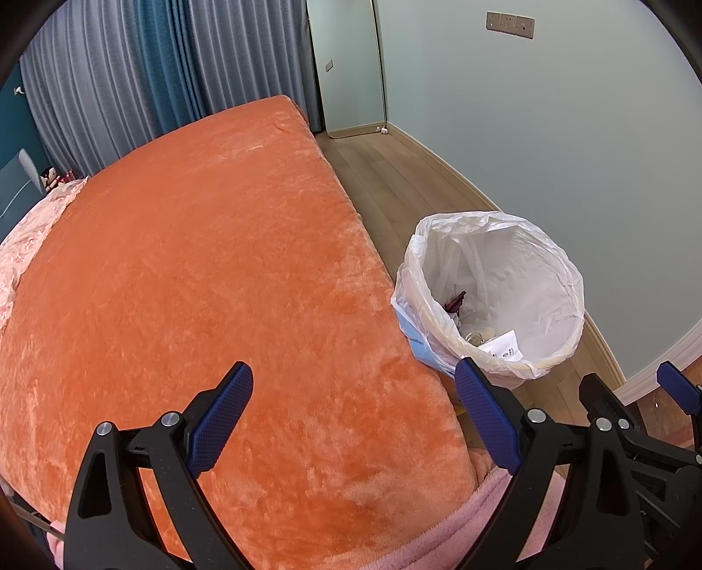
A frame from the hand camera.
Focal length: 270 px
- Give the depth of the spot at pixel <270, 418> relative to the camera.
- 0.24 metres.
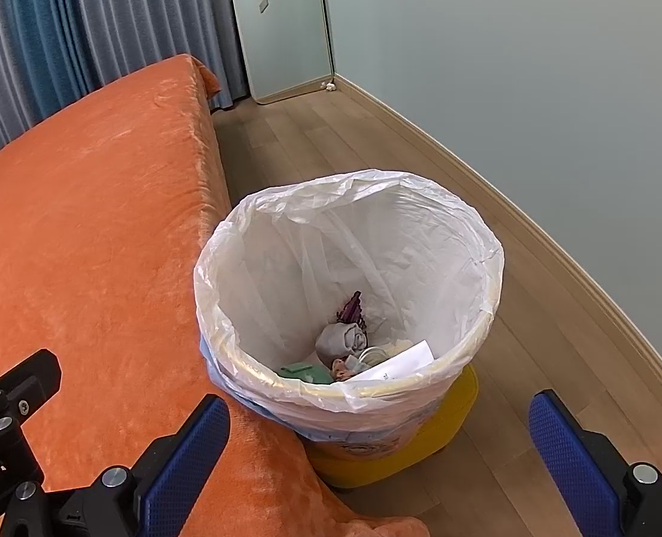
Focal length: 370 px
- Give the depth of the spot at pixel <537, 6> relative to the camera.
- 0.62 metres.
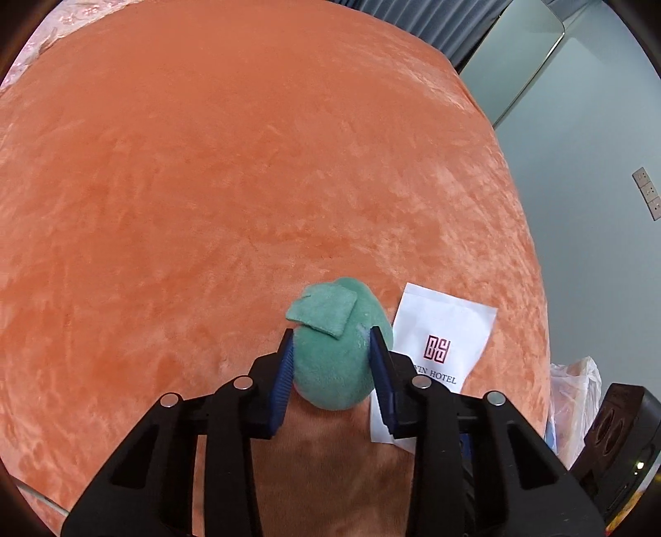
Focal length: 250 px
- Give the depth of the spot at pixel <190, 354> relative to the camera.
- 0.12 metres.
